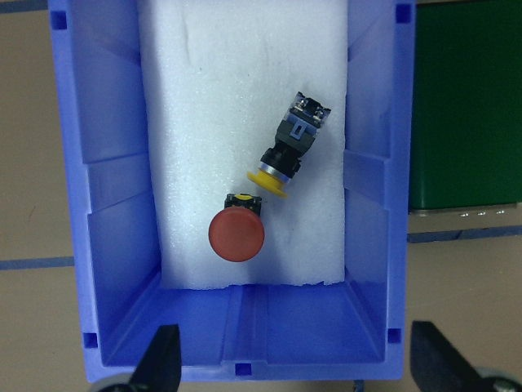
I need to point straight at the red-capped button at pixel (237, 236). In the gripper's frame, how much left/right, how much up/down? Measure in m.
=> 0.030 m to the left; 0.021 m up.
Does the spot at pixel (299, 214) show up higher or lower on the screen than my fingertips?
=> Higher.
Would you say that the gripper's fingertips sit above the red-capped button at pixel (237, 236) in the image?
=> No.
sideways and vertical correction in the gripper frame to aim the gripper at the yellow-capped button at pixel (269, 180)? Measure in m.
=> 0.009 m to the left; 0.055 m up.
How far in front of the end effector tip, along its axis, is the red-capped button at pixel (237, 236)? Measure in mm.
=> 96 mm.
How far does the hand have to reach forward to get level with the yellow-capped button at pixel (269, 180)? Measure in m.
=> 0.137 m.
